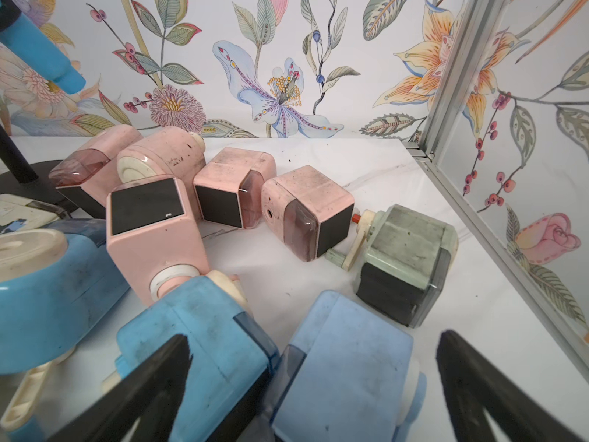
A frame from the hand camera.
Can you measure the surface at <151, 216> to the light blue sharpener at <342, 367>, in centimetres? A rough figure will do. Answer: The 3D distance between the surface at <151, 216> and the light blue sharpener at <342, 367> comes to 15 cm.
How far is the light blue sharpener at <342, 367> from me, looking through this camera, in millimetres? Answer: The light blue sharpener at <342, 367> sits 130 mm from the camera.
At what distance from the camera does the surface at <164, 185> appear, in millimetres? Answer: Seen from the camera, the surface at <164, 185> lies at a depth of 195 mm.
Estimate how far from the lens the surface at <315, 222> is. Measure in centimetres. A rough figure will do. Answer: In camera coordinates, the surface at <315, 222> has a depth of 21 cm.
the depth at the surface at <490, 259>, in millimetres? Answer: The depth of the surface at <490, 259> is 248 mm.
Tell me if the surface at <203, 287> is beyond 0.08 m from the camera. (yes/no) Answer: Yes
